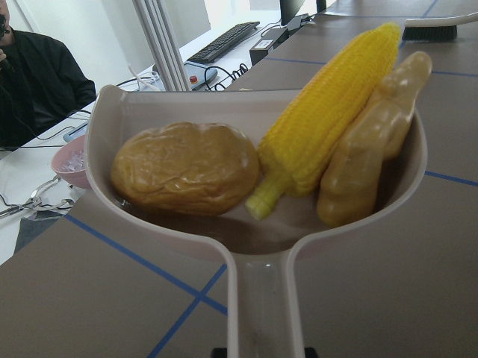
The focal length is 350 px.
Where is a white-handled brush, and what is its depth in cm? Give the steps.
Pixel: (437, 29)
Opposite edges: (439, 18), (441, 40)
Span in the image = √((441 - 439)² + (40 - 18)²) = 22 px
True span ≈ 6.3 cm
Depth = focal length × true span / span in the image = 350 × 6.3 / 22 = 100.2 cm
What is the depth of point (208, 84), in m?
1.305
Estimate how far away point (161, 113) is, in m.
0.249
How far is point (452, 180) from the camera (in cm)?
60.1
